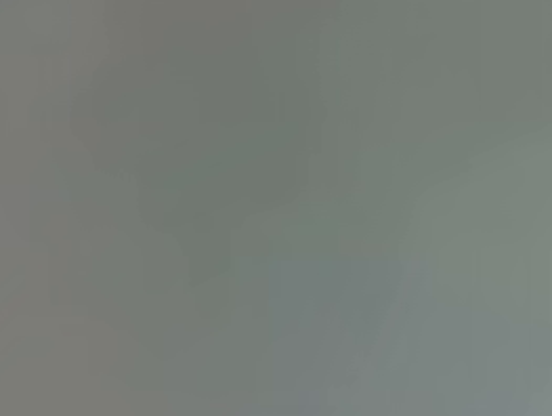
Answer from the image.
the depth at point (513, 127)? Approx. 47.4 cm
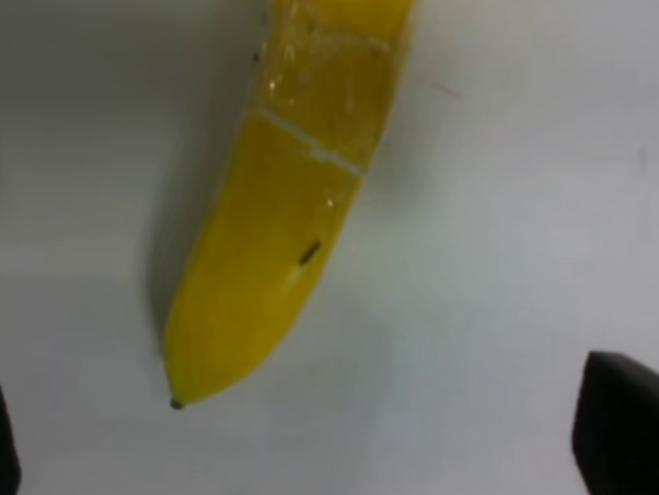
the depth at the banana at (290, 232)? Approx. 16.0 cm
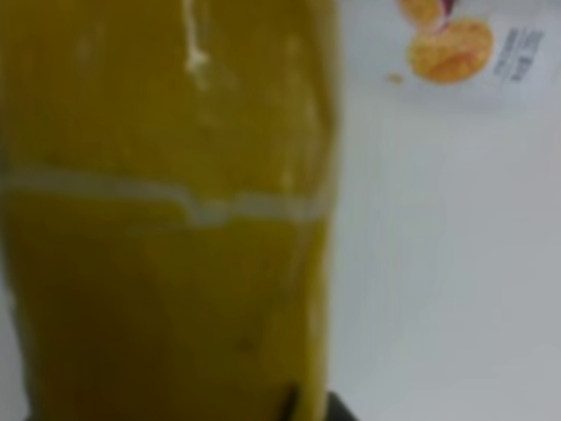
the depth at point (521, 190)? Approx. 30.7 cm
